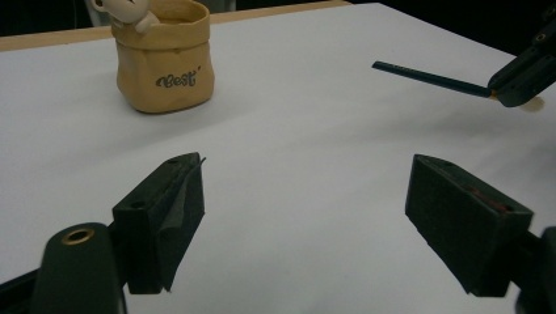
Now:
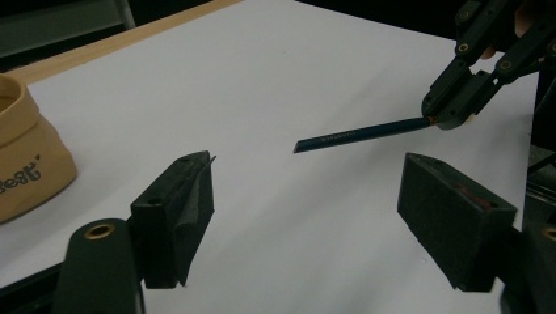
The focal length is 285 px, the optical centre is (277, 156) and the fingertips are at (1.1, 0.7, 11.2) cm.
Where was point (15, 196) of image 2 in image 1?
[175, 93]
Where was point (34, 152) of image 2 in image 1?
[198, 63]
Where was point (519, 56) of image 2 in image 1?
out of view
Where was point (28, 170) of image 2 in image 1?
[190, 76]
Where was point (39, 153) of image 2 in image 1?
[201, 65]
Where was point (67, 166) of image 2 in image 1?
[209, 86]
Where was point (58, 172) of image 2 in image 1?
[204, 87]
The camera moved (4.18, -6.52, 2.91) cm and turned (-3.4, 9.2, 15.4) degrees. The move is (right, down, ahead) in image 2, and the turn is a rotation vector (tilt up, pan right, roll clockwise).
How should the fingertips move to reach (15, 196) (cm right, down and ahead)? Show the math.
Same point in image 1: (175, 93)
Lens distortion: small
Corrected for the turn = (175, 93) rotated by (3.4, -9.2, -15.4) degrees = (101, 108)
Shift in y = 108 - 196 = -88 px
Pixels from centre = 108 - 156 = -48 px
Depth = (focal length * move down - pixels from centre * move ahead) / shift = (285 * (-6.52) - (-48) * 2.91) / (-88) = (-1858.2 - (-139.68)) / (-88) = -1718.52 / (-88) = 19.5 cm
Right of the camera ~ -18.1 cm
Down from the camera ~ 2.8 cm
From the fingertips = (right, down, depth) - fingertips = (-18.1, 2.8, 19.5) - (1.1, 0.7, 11.2) = (-19.2, 2.1, 8.3) cm
Between the fingers? no
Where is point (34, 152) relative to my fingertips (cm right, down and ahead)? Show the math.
Same point in image 1: (198, 63)
Lens distortion: small
Corrected for the turn = (198, 63) rotated by (3.4, -9.2, -15.4) degrees = (117, 70)
Shift in x = 117 - 34 = 83 px
Pixels from centre = 117 - 277 = -160 px
Depth = (focal length * move right - pixels from centre * move ahead) / shift = (285 * 4.18 - (-160) * 2.91) / 83 = (1191.3 - (-465.6)) / 83 = 1656.9 / 83 = 20.0 cm
Right of the camera = (x - centre x) * depth / focal length = (34 - 277) * 20.0 / 285 = -17.1 cm
Down from the camera = (y - centre y) * depth / focal length = (152 - 156) * 20.0 / 285 = -0.3 cm
From the fingertips = (right, down, depth) - fingertips = (-17.1, -0.3, 20.0) - (1.1, 0.7, 11.2) = (-18.2, -1.0, 8.8) cm
Between the fingers? no
